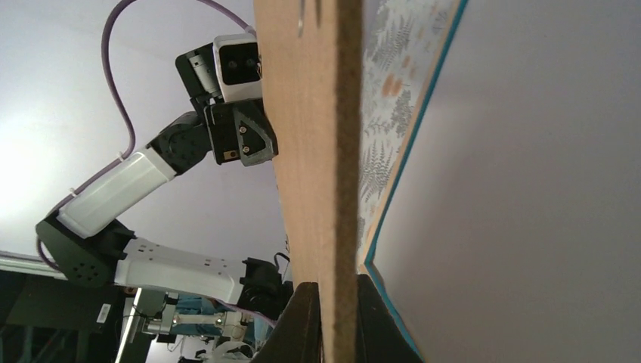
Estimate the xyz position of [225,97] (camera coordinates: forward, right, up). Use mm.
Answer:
(326, -97, 87)

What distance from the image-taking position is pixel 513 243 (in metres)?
0.235

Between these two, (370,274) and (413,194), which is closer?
(413,194)

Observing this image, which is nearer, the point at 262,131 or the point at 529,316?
the point at 529,316

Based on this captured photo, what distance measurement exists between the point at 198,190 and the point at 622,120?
802 mm

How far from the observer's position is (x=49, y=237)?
45.9 centimetres

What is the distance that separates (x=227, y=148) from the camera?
0.351 meters

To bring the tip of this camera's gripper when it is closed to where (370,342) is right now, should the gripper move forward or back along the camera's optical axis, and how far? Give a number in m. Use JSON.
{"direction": "back", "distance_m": 0.037}

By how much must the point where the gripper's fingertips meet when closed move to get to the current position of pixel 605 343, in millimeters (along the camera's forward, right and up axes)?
(73, 146, -49)

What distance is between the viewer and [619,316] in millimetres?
166

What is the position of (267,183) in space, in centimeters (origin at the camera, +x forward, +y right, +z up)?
(84.5, -14.2, 0.3)

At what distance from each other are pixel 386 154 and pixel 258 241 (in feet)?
1.767

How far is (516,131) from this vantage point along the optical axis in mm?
256

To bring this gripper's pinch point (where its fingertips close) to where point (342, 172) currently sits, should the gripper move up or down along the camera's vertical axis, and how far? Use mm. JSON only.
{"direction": "up", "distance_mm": 36}

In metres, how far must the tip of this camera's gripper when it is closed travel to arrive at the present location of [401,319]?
0.286

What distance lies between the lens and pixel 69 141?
72.6cm

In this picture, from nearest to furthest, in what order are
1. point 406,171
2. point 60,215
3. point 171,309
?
point 406,171, point 60,215, point 171,309

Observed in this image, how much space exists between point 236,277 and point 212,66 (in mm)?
340

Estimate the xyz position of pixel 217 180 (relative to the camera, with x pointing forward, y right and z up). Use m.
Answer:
(0.821, -0.265, 0.010)

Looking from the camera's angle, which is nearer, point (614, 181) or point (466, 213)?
point (614, 181)

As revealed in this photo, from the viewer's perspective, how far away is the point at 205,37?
27.50 inches

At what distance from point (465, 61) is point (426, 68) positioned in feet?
0.277

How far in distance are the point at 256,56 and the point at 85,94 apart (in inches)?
23.48

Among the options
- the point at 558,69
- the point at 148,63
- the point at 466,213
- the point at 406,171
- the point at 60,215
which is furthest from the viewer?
the point at 148,63

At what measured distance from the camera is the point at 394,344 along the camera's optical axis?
0.057m

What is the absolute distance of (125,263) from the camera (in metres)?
0.501

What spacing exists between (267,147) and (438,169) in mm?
182
